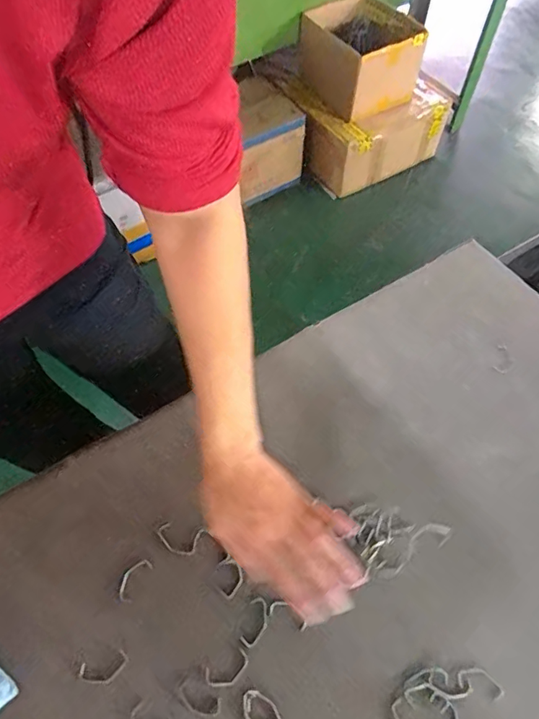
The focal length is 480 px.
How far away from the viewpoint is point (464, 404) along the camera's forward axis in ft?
1.73

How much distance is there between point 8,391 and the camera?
0.58 m

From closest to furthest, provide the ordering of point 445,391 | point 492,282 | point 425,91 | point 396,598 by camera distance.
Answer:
point 396,598, point 445,391, point 492,282, point 425,91

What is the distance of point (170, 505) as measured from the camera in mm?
475

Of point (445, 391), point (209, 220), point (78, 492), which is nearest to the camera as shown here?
point (209, 220)

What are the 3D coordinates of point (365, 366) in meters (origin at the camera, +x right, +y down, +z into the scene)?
(0.109, 0.008, 0.553)

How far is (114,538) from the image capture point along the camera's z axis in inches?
18.07

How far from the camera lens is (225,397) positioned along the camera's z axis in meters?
0.41

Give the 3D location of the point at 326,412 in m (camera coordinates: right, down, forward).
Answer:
(0.061, 0.056, 0.520)

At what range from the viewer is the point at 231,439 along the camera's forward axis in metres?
0.41

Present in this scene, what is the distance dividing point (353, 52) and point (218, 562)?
1.40 m

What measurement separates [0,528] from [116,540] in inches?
4.35

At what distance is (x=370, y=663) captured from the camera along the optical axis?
40.8 centimetres

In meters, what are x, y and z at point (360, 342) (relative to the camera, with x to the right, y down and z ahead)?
(0.107, -0.020, 0.570)

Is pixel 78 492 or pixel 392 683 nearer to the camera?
pixel 392 683

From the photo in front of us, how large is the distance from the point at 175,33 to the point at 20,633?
1.509 ft

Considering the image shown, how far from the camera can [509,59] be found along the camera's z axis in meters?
2.11

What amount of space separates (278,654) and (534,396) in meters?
0.37

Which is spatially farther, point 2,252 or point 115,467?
point 115,467

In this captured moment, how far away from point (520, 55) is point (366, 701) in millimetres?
2458

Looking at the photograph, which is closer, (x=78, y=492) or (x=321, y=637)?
(x=321, y=637)

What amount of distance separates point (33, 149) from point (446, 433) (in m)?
0.46

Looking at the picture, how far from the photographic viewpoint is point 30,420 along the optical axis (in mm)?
599
